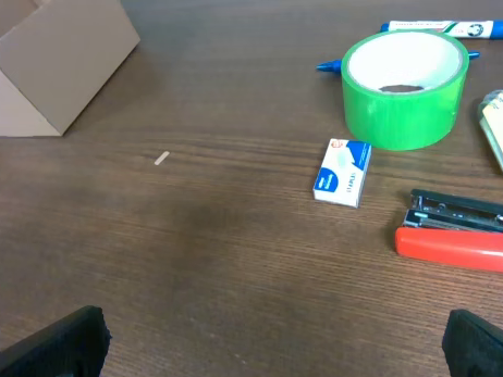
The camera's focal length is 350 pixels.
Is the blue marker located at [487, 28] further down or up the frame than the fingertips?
up
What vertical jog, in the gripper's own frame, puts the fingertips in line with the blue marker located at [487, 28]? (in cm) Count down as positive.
-7.7
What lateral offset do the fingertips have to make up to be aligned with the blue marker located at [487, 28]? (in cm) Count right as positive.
19.4
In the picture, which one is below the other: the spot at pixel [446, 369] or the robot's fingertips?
the spot at pixel [446, 369]
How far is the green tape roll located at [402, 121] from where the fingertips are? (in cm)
20.1
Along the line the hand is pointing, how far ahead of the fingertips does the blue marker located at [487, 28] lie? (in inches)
11.4
